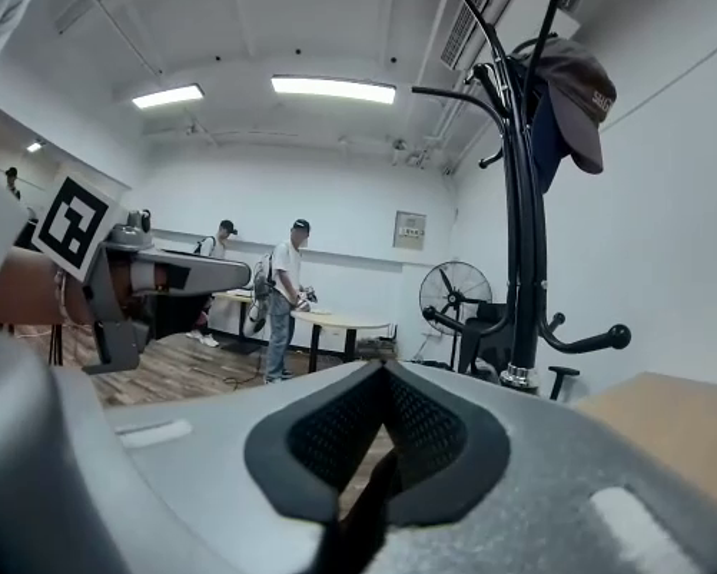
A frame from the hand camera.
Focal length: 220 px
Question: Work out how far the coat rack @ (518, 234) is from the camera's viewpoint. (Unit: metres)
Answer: 0.238 metres.

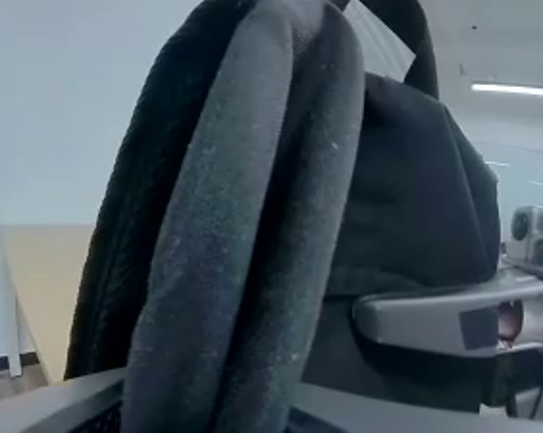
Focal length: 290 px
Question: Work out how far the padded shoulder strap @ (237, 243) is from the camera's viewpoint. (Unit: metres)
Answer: 0.068 metres.

